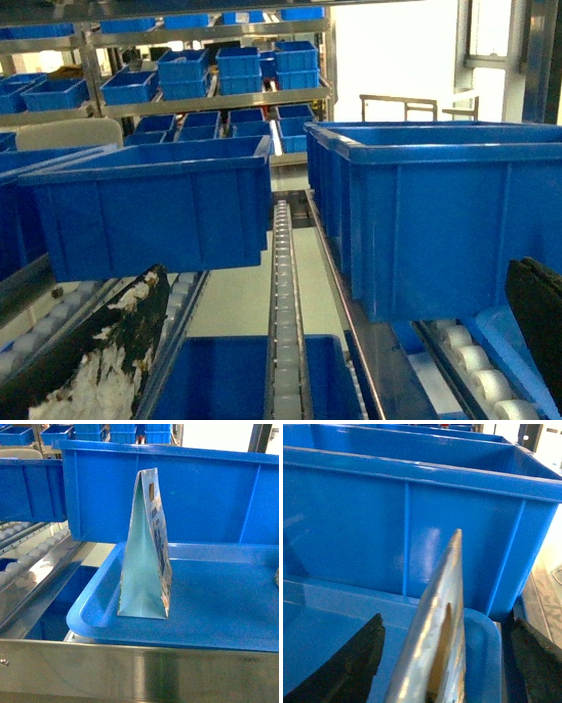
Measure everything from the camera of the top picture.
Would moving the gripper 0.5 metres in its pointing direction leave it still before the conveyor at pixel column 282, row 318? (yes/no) No.
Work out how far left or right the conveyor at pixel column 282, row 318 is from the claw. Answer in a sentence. The side offset from the fingertips to the conveyor at pixel column 282, row 318 works out to 1.3 inches left.
